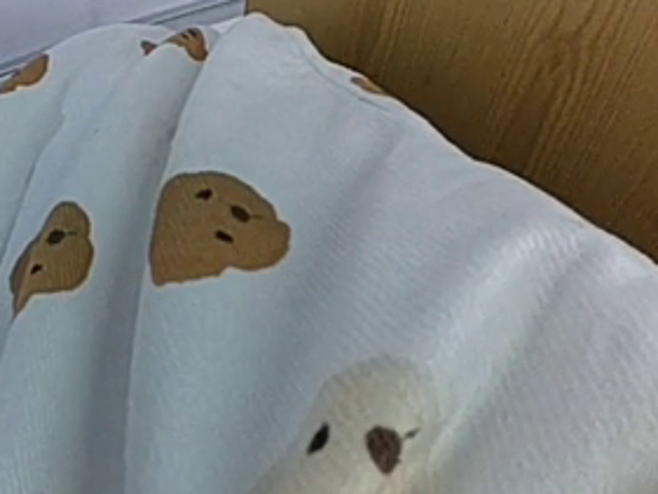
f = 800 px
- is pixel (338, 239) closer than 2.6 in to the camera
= no
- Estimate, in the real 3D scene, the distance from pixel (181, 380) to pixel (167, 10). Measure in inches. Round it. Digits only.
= 23
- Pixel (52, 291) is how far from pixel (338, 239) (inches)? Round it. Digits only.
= 3
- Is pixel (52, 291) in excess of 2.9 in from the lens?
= yes
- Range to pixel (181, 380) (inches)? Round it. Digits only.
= 4
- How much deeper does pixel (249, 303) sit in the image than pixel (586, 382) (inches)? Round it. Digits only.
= 1
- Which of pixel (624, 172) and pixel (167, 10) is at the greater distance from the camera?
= pixel (167, 10)
